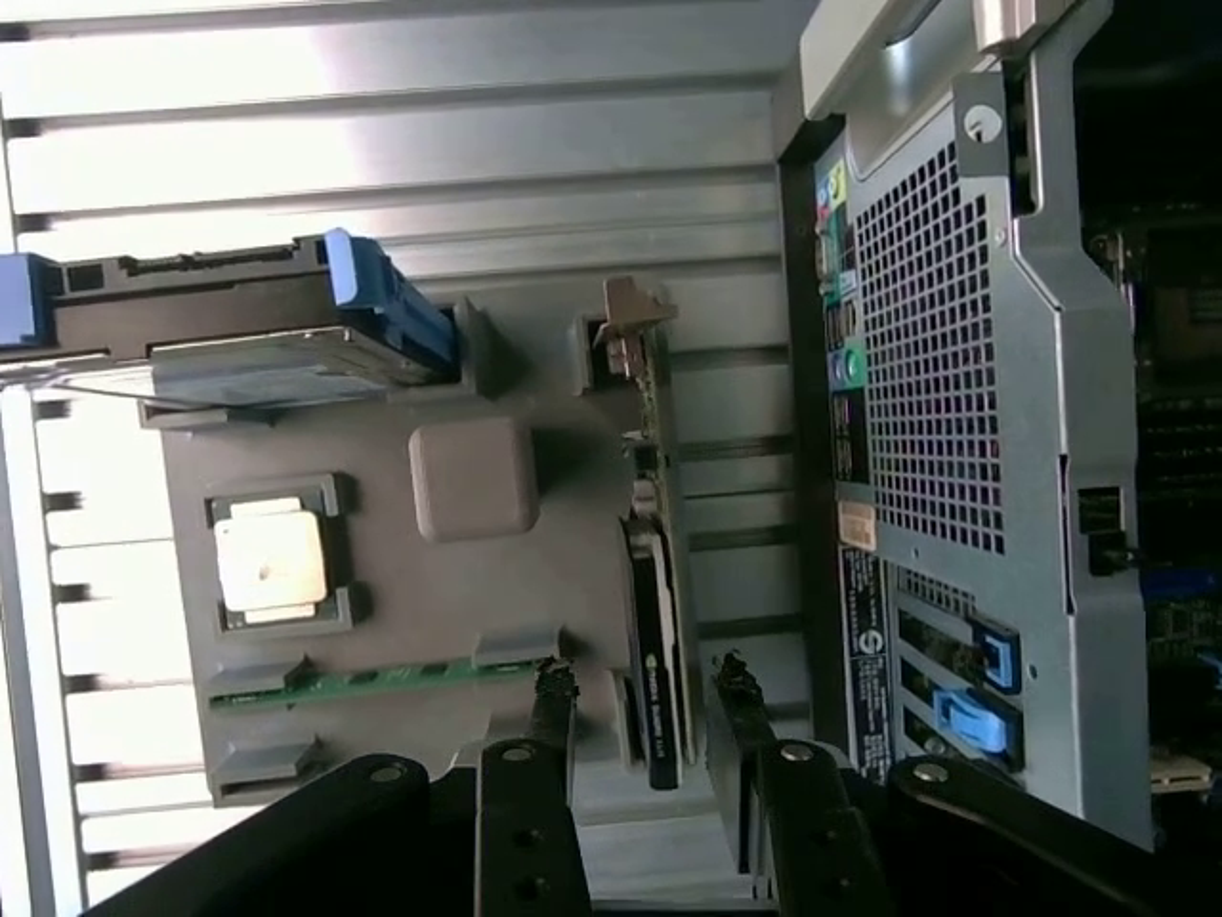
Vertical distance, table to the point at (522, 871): 25cm
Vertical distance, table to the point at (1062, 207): 15cm
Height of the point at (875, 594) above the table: 2cm
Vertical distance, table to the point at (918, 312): 10cm
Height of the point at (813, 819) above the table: 24cm
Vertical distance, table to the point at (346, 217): 0cm
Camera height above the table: 33cm
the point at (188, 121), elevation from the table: 0cm
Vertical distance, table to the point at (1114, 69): 3cm
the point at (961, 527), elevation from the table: 12cm
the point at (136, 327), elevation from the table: 16cm
